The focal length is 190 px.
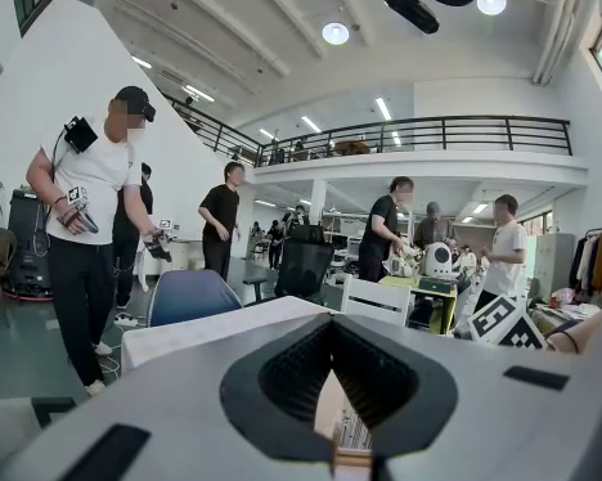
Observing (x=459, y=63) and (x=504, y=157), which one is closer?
(x=504, y=157)

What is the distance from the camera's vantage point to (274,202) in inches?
272.93

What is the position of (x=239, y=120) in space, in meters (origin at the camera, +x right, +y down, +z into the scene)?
(-2.359, -4.318, 6.275)

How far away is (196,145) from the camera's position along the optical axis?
278.1 centimetres

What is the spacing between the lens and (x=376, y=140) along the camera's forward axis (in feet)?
11.89

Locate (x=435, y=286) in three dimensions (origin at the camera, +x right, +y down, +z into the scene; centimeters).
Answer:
(99.7, 37.2, 125.3)

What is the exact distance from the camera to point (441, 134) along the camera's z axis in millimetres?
2734

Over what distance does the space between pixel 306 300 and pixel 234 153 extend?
16.526 ft

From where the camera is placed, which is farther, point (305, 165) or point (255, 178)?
point (255, 178)

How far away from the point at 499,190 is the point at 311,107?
5745 mm

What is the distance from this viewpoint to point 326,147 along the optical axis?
14.351ft

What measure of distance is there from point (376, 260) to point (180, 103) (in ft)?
16.59

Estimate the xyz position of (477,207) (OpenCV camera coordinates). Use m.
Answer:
(4.385, -0.723, 3.623)

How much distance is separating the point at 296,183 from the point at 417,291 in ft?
13.34

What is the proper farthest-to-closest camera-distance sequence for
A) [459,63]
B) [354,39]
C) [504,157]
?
[354,39] > [459,63] > [504,157]

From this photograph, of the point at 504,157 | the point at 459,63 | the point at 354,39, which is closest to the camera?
the point at 504,157

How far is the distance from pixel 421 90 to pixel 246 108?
573.3 cm

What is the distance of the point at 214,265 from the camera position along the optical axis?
216.1 cm

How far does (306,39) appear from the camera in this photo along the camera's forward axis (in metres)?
3.42

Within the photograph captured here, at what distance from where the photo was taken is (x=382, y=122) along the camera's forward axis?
10.955 feet

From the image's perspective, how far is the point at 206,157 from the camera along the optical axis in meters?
2.97

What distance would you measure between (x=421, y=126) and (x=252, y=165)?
4500 millimetres
